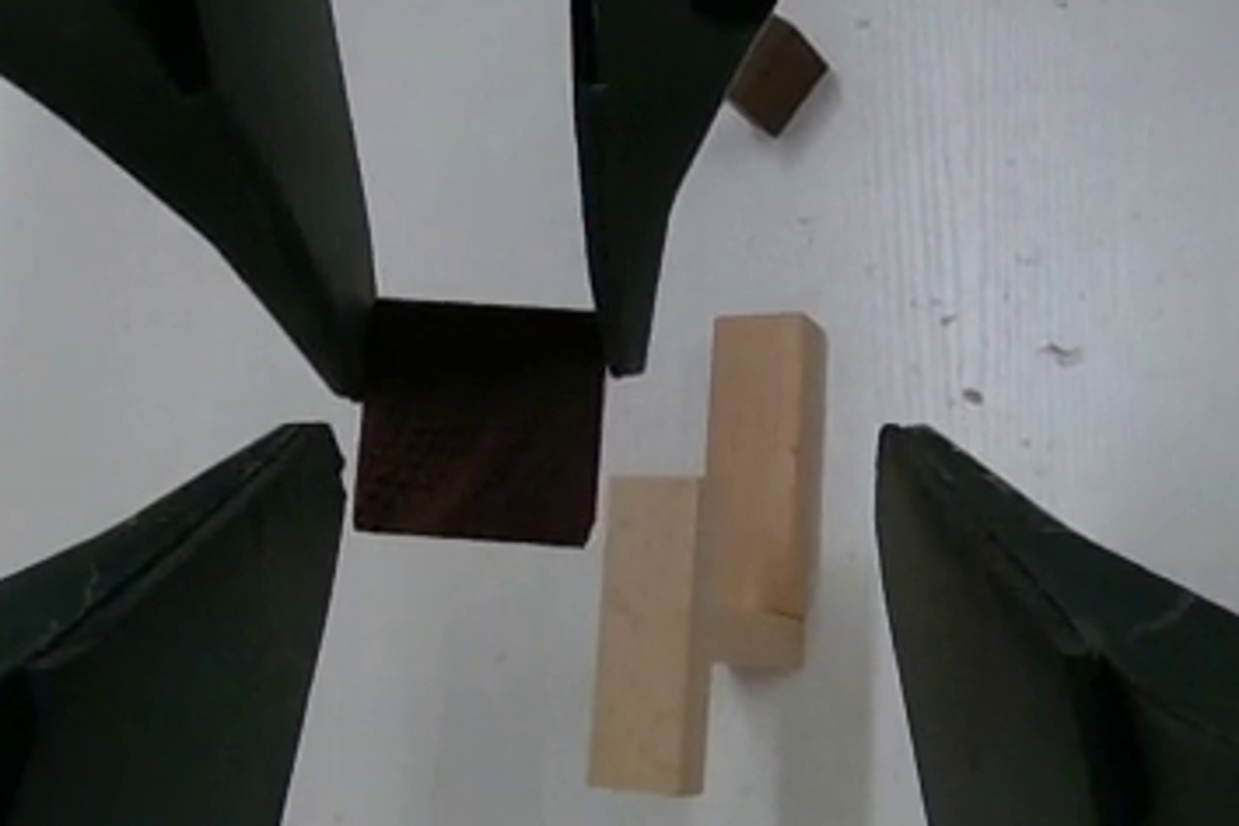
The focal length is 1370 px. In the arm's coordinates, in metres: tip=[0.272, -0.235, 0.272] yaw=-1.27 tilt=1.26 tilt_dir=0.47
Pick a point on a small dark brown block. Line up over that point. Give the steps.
Small dark brown block: at (481, 414)
Going straight down, the gripper lands at: (1071, 640)
Gap right in the image: about -0.022 m
Gap up in the image: about 0.009 m
Image right, in the arm's axes = (cos(yaw), sin(yaw)) = (cos(-1.27), sin(-1.27)) = (0.296, -0.955)
Image up, in the arm's axes = (-sin(yaw), cos(yaw)) = (0.955, 0.296)
Move = gap right * image right + gap up * image up = -0.022 * (0.296, -0.955) + 0.009 * (0.955, 0.296) = (0.002, 0.024) m
New position = tip + move = (0.272, -0.235) + (0.002, 0.024) = (0.274, -0.211) m
Distance to move = sqrt(0.002^2 + 0.024^2) = 0.024 m
Lined up to begin with (within 0.02 m)? 0.024 >= 0.02, so no
